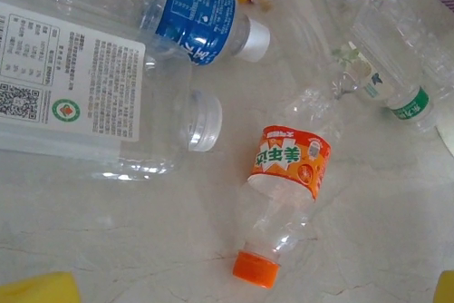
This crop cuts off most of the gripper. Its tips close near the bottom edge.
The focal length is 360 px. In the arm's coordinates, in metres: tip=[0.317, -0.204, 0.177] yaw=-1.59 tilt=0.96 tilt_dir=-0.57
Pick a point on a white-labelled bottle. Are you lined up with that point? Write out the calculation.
White-labelled bottle: at (59, 73)
Going straight down, the gripper lands at: (100, 282)
Gap right in the picture ≈ -0.045 m
Gap up in the picture ≈ 0.100 m
Picture right, in the arm's axes = (cos(yaw), sin(yaw)) = (cos(-1.59), sin(-1.59)) = (-0.019, -1.000)
Picture up, in the arm's axes = (-sin(yaw), cos(yaw)) = (1.000, -0.019)
Move = gap right * picture right + gap up * picture up = -0.045 * (-0.019, -1.000) + 0.100 * (1.000, -0.019) = (0.101, 0.043) m
New position = tip + move = (0.317, -0.204) + (0.101, 0.043) = (0.418, -0.161) m
Distance to move = sqrt(0.101^2 + 0.043^2) = 0.110 m
Lined up (within 0.02 m)? 0.110 >= 0.02, so no
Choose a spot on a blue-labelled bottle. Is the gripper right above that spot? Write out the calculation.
Blue-labelled bottle: at (195, 10)
Going straight down, the gripper lands at: (100, 282)
Gap right in the picture ≈ 0.021 m
Gap up in the picture ≈ 0.161 m
Picture right, in the arm's axes = (cos(yaw), sin(yaw)) = (cos(-1.59), sin(-1.59)) = (-0.019, -1.000)
Picture up, in the arm's axes = (-sin(yaw), cos(yaw)) = (1.000, -0.019)
Move = gap right * picture right + gap up * picture up = 0.021 * (-0.019, -1.000) + 0.161 * (1.000, -0.019) = (0.161, -0.024) m
New position = tip + move = (0.317, -0.204) + (0.161, -0.024) = (0.478, -0.228) m
Distance to move = sqrt(0.161^2 + (-0.024)^2) = 0.163 m
Lined up (within 0.02 m)? 0.163 >= 0.02, so no
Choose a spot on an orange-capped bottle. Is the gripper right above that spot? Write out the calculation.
Orange-capped bottle: at (281, 187)
Going straight down, the gripper lands at: (100, 282)
Gap right in the picture ≈ 0.099 m
Gap up in the picture ≈ 0.061 m
Picture right, in the arm's axes = (cos(yaw), sin(yaw)) = (cos(-1.59), sin(-1.59)) = (-0.019, -1.000)
Picture up, in the arm's axes = (-sin(yaw), cos(yaw)) = (1.000, -0.019)
Move = gap right * picture right + gap up * picture up = 0.099 * (-0.019, -1.000) + 0.061 * (1.000, -0.019) = (0.059, -0.100) m
New position = tip + move = (0.317, -0.204) + (0.059, -0.100) = (0.376, -0.304) m
Distance to move = sqrt(0.059^2 + (-0.100)^2) = 0.116 m
Lined up (within 0.02 m)? 0.116 >= 0.02, so no
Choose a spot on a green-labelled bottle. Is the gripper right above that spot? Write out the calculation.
Green-labelled bottle: at (394, 83)
Going straight down, the gripper lands at: (100, 282)
Gap right in the picture ≈ 0.248 m
Gap up in the picture ≈ 0.188 m
Picture right, in the arm's axes = (cos(yaw), sin(yaw)) = (cos(-1.59), sin(-1.59)) = (-0.019, -1.000)
Picture up, in the arm's axes = (-sin(yaw), cos(yaw)) = (1.000, -0.019)
Move = gap right * picture right + gap up * picture up = 0.248 * (-0.019, -1.000) + 0.188 * (1.000, -0.019) = (0.183, -0.252) m
New position = tip + move = (0.317, -0.204) + (0.183, -0.252) = (0.500, -0.456) m
Distance to move = sqrt(0.183^2 + (-0.252)^2) = 0.311 m
Lined up (within 0.02 m)? 0.311 >= 0.02, so no
